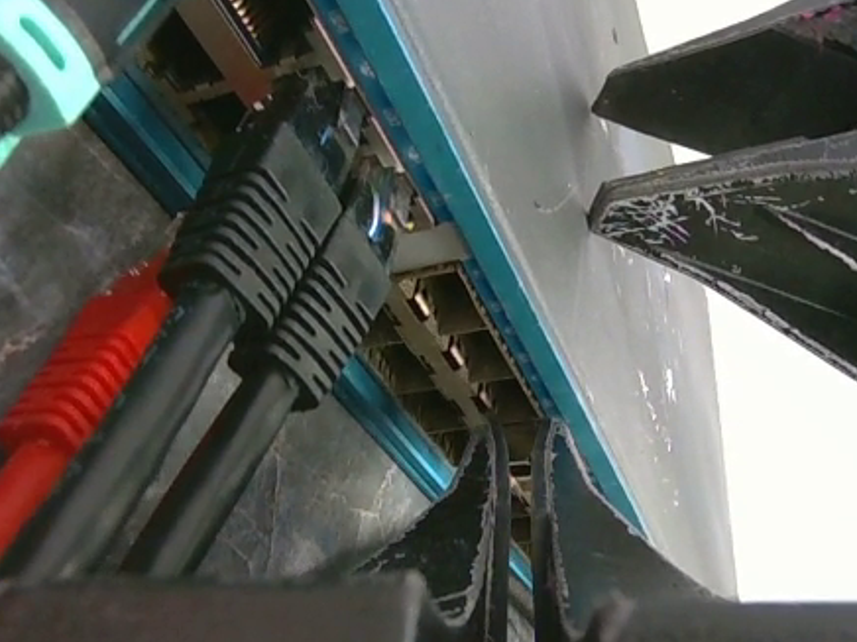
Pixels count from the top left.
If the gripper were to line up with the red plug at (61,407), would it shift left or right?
left

